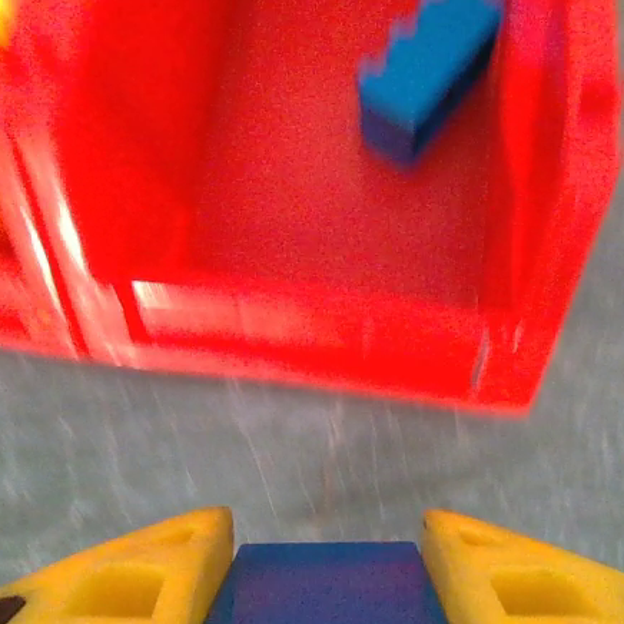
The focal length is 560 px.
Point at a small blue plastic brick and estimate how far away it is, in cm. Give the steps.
Position in the image: (299, 610)
Endpoints: (211, 608), (441, 608)
Size in the image = 441 - 211 = 230 px
Actual size ≈ 3.0 cm
Depth = focal length · actual size / size in the image = 560 · 3.0 / 230 = 7.3 cm
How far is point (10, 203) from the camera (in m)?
0.126
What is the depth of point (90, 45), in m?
0.122
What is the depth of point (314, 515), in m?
0.171
